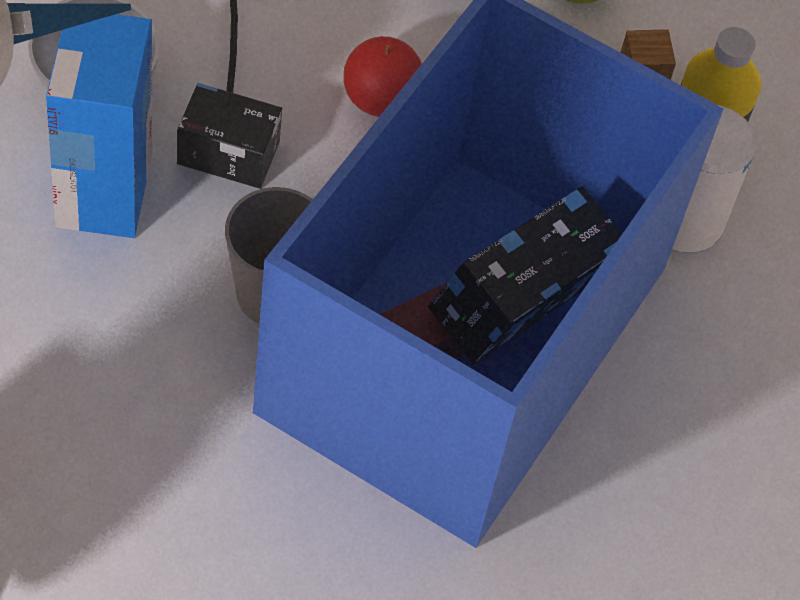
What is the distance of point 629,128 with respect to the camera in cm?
167.6

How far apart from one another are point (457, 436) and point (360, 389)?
8.0 centimetres

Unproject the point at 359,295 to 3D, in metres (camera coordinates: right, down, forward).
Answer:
(-0.032, -0.004, 1.756)

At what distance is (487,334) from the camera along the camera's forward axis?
5.401 feet

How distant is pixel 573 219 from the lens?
65.99 inches

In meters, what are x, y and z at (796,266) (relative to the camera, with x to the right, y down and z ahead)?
(0.323, -0.027, 1.813)

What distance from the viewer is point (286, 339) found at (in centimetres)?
157.7

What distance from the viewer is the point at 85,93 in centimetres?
162.0

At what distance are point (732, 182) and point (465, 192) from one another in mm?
224

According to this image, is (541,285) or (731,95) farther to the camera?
(731,95)

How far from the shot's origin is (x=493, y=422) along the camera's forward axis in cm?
150.0

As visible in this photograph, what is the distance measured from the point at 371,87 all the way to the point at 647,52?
0.793ft

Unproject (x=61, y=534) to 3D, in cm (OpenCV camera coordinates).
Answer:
(-24.8, 17.2, 163.0)

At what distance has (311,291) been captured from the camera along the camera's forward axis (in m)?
1.505

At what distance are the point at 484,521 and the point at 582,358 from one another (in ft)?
0.458

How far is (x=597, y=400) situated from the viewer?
173.0cm

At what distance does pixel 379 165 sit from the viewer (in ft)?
5.301

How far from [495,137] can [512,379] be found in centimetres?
19.9

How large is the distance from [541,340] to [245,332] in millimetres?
233
